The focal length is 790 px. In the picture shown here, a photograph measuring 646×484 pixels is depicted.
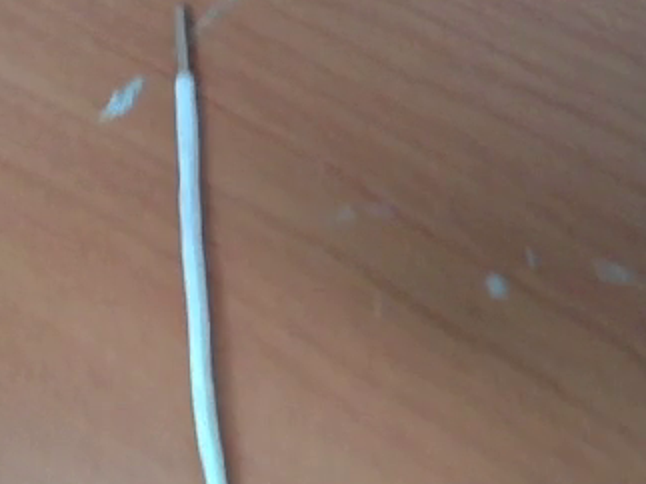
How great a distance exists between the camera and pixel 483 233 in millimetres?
181

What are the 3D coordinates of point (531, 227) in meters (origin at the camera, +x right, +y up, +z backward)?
(0.045, 0.003, -0.180)

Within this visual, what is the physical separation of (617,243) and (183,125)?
0.335 feet

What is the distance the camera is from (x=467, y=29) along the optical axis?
0.189 m

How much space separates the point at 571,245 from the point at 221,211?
0.079 meters

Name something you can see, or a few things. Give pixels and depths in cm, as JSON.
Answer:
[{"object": "worktop", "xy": [581, 75], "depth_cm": 18.4}]

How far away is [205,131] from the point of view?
0.192 m

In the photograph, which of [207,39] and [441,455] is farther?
[207,39]

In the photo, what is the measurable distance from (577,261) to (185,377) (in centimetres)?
9.2

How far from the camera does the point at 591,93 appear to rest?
0.183 meters

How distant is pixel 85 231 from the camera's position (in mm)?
191

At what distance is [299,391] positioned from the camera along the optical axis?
180mm

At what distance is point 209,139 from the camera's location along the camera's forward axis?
19.1 centimetres

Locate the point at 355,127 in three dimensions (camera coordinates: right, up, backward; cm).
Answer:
(0.7, 2.7, -18.8)

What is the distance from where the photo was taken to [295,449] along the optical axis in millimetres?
178

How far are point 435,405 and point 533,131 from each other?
0.213 feet
